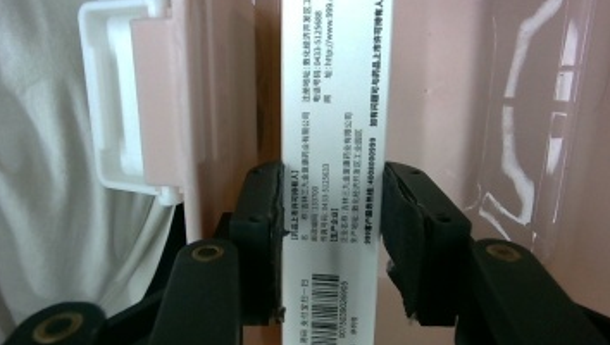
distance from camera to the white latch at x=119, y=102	94 millimeters
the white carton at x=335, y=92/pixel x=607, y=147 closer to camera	The white carton at x=335, y=92
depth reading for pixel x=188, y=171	75 millimeters
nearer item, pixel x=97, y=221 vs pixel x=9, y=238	Pixel x=9, y=238
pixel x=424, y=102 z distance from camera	191 millimeters
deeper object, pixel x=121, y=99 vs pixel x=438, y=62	Pixel x=438, y=62
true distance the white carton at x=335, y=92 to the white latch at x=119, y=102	55 millimeters
